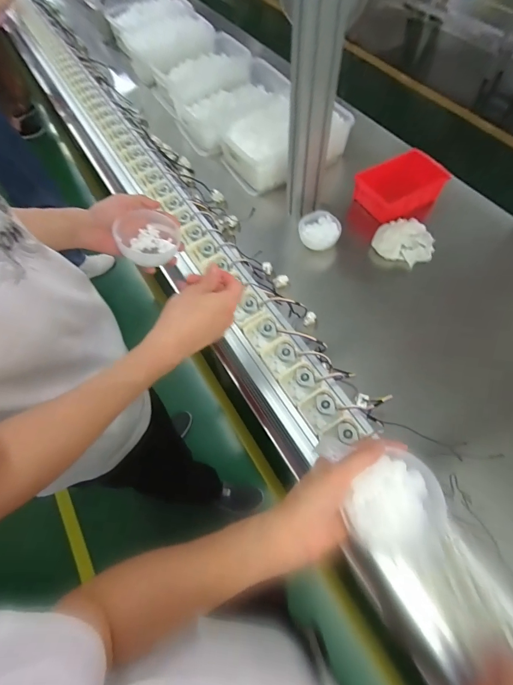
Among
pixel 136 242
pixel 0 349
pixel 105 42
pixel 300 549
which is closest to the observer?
pixel 300 549

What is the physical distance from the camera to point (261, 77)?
1120 mm

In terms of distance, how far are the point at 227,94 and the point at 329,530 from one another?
1241mm

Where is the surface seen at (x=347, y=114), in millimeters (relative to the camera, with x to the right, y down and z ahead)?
(245, -612, 920)

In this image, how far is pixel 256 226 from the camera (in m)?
0.921

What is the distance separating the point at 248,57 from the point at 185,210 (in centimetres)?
85.2

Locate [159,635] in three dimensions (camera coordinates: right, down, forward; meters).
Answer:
(-0.083, 0.248, 0.290)

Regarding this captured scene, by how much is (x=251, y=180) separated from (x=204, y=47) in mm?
712

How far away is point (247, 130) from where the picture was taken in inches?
36.20

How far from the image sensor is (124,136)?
807 millimetres

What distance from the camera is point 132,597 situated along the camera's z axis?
29.1 cm

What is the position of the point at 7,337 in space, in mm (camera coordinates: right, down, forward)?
(-241, -5, 331)

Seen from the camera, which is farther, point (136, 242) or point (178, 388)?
point (178, 388)

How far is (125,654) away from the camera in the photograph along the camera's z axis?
0.928ft

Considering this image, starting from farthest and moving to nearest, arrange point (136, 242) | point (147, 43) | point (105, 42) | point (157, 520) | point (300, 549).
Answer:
point (105, 42) > point (147, 43) > point (157, 520) > point (136, 242) > point (300, 549)

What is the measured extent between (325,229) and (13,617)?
801 mm

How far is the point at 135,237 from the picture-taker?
0.542 meters

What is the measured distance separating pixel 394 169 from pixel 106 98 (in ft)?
2.576

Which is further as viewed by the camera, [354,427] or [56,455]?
[354,427]

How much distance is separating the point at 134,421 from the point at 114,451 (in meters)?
0.057

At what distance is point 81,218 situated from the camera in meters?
0.504

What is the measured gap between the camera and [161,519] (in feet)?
2.620
